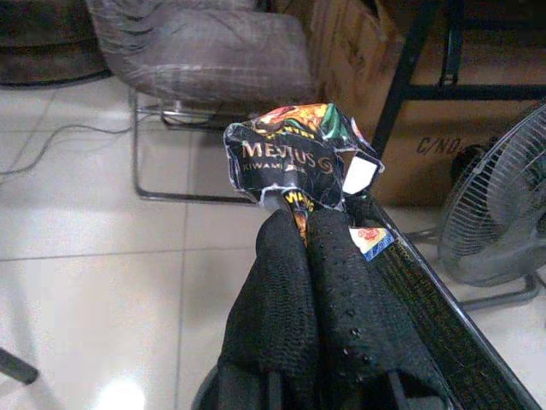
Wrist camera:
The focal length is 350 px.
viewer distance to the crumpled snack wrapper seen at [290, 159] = 11 cm
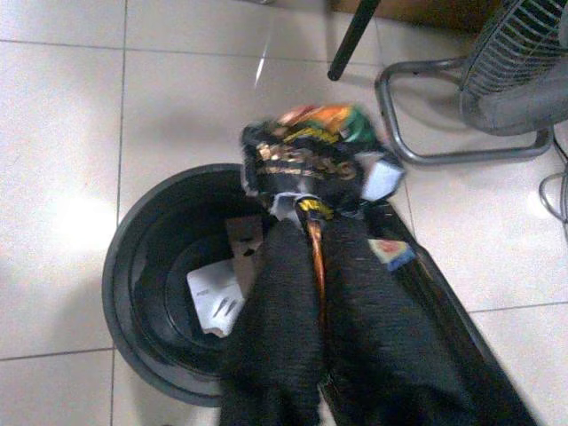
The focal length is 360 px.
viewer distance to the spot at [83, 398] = 54 cm
